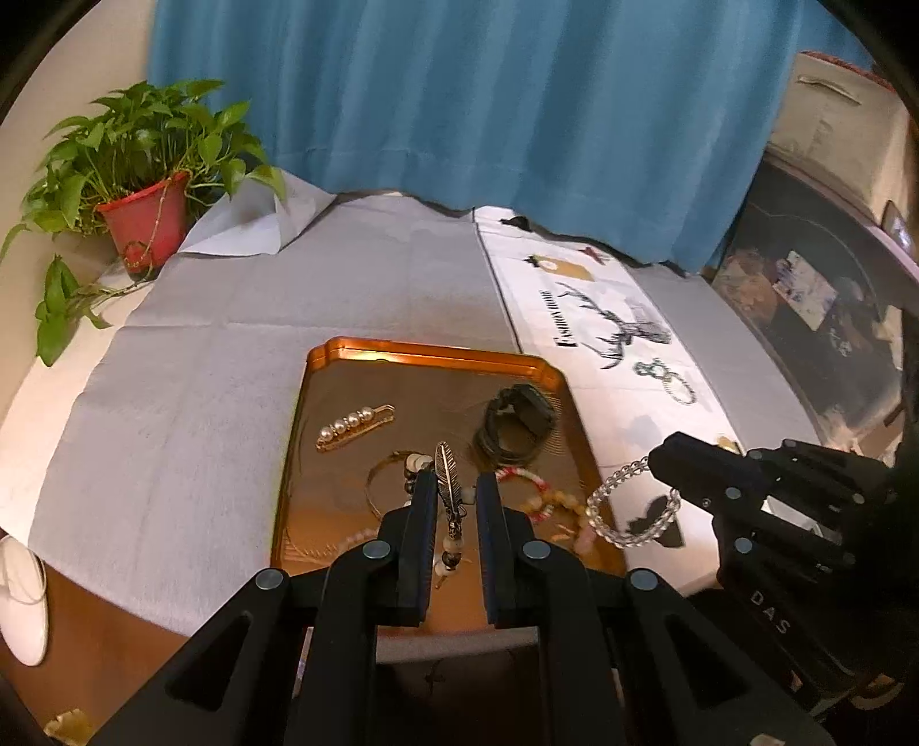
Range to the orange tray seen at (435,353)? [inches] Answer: Close to 13.7 inches.
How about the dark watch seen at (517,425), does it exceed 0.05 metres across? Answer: yes
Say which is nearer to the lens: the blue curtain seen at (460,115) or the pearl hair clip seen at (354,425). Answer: The pearl hair clip is the nearer one.
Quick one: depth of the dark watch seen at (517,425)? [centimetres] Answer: 30.4 centimetres, roughly.
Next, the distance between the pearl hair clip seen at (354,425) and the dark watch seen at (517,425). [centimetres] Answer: Close to 13.9 centimetres.
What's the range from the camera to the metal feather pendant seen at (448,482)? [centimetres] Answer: Its depth is about 13.3 centimetres.
